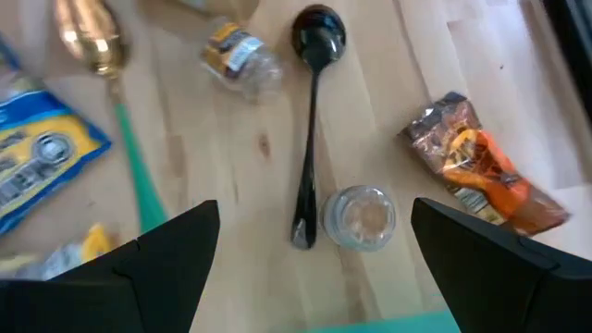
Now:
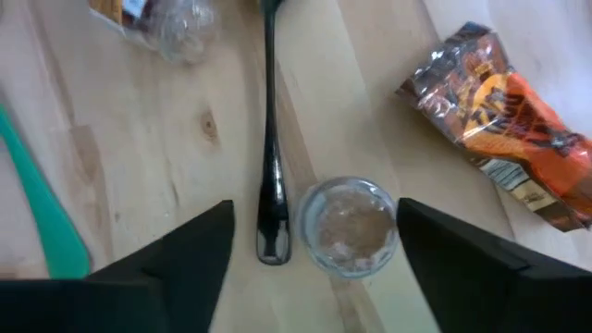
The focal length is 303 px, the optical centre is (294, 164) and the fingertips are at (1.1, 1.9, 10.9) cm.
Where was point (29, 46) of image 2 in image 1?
[148, 82]
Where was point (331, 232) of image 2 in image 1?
[352, 217]
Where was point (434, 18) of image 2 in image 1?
[428, 86]
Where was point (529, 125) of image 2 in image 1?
[488, 166]
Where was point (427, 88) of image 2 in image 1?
[420, 134]
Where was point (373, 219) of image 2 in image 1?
[380, 211]
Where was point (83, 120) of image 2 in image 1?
[178, 132]
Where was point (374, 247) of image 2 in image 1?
[379, 229]
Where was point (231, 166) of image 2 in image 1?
[278, 175]
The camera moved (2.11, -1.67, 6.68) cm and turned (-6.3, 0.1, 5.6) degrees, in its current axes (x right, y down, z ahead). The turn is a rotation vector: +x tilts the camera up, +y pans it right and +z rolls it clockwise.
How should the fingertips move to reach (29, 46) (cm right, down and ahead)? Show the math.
In image 1: (148, 82)
Lens distortion: small
With the camera's turn undone = (148, 82) rotated by (6.3, -0.1, -5.6) degrees = (133, 60)
Parallax in x = 133 - 29 = 104 px
Pixels from centre = 133 - 294 = -161 px
Depth = (focal length * move right - pixels from centre * move ahead) / parallax = (303 * 2.11 - (-161) * 6.68) / 104 = (639.33 - (-1075.48)) / 104 = 1714.81 / 104 = 16.5 cm
Right of the camera ~ -14.7 cm
Down from the camera ~ -6.5 cm
Offset = (right, down, depth) - fingertips = (-14.7, -6.5, 16.5) - (1.1, 1.9, 10.9) = (-15.8, -8.4, 5.6) cm
Between the fingers? no
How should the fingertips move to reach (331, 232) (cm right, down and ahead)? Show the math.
In image 1: (352, 217)
Lens distortion: small
With the camera's turn undone = (352, 217) rotated by (6.3, -0.1, -5.6) degrees = (354, 177)
Parallax in y = 177 - 232 = -55 px
Pixels from centre = 177 - 164 = 13 px
Depth = (focal length * move down - pixels from centre * move ahead) / parallax = (303 * (-1.67) - 13 * 6.68) / (-55) = (-506.01 - 86.84) / (-55) = -592.85 / (-55) = 10.8 cm
Right of the camera = (x - centre x) * depth / focal length = (331 - 294) * 10.8 / 303 = 1.3 cm
Down from the camera = (y - centre y) * depth / focal length = (232 - 164) * 10.8 / 303 = 2.4 cm
Offset = (right, down, depth) - fingertips = (1.3, 2.4, 10.8) - (1.1, 1.9, 10.9) = (0.2, 0.5, -0.1) cm
Between the fingers? yes
